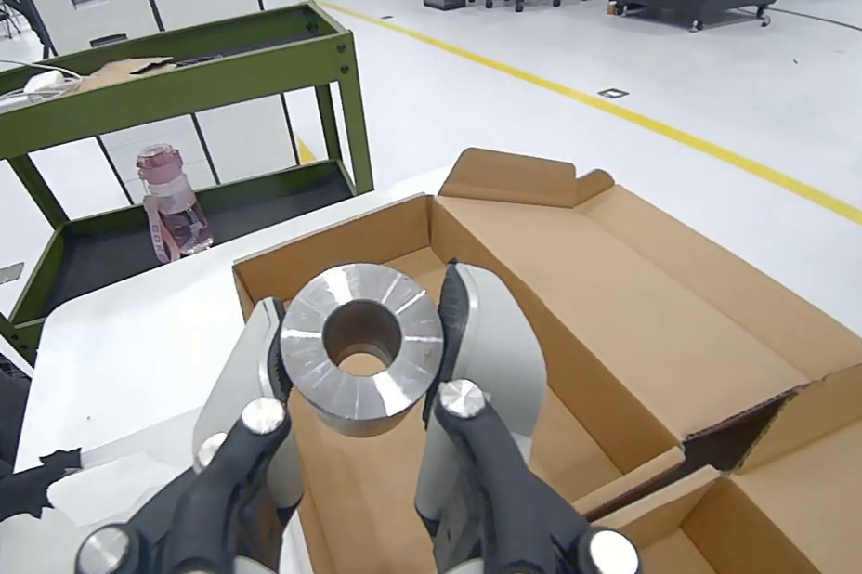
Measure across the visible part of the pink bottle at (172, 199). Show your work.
Real size ≈ 9.2 cm
Opposite edges: (146, 208), (194, 192)
Apparent size = √((194 − 146)² + (208 − 192)²) = 51 px
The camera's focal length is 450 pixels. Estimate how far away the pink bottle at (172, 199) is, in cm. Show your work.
Distance from the camera = focal length × real size ÷ apparent size = 450 × 9.2 ÷ 51 = 81.2 cm
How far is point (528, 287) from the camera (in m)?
0.341
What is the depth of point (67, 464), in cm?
26.0
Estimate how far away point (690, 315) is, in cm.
37.0
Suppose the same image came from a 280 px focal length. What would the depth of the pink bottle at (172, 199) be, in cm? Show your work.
Distance from the camera = focal length × real size ÷ apparent size = 280 × 9.2 ÷ 51 = 50.5 cm
